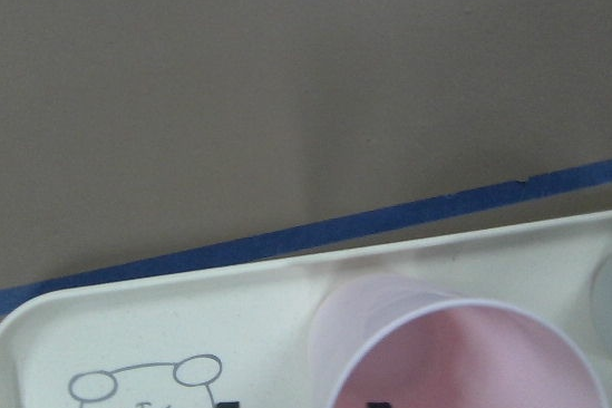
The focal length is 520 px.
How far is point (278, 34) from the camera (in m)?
0.215
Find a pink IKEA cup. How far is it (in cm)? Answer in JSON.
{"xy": [426, 349], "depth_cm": 20.8}
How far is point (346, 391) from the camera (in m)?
0.209
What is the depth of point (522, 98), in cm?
22.2
